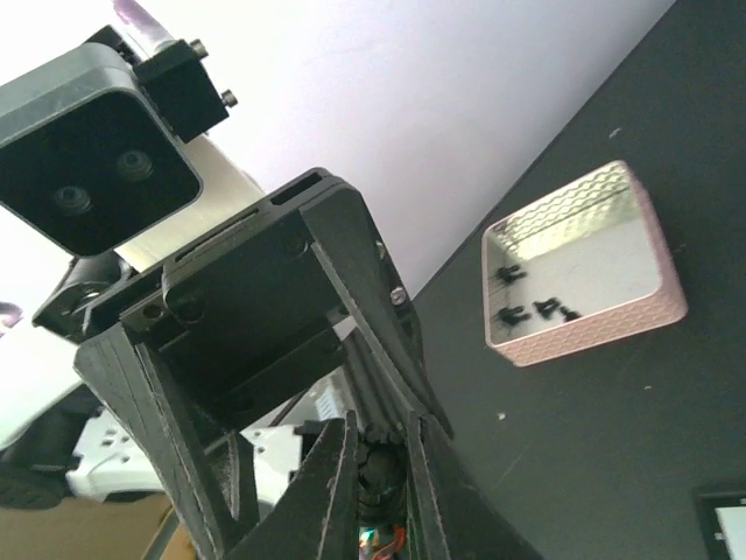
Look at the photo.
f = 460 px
The width of the shallow pink-rimmed tin @ (589, 250) is one hundred seventy-nine millimetres.
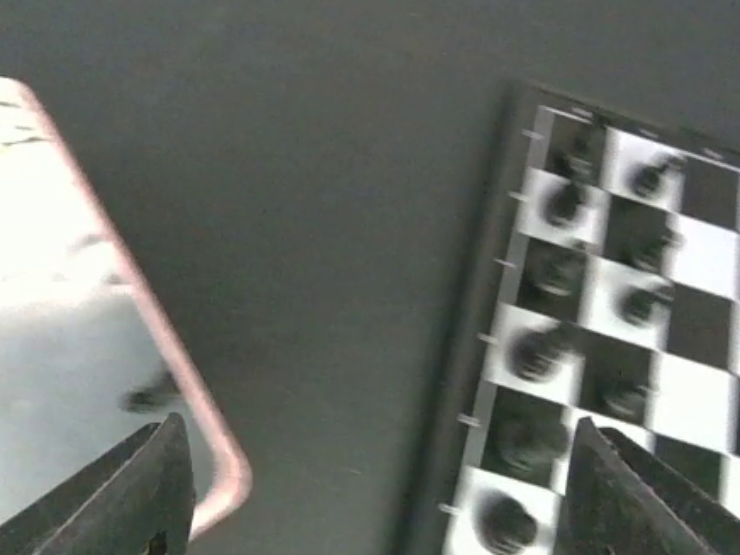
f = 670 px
The width of the black pawn @ (508, 528) is seventeen millimetres.
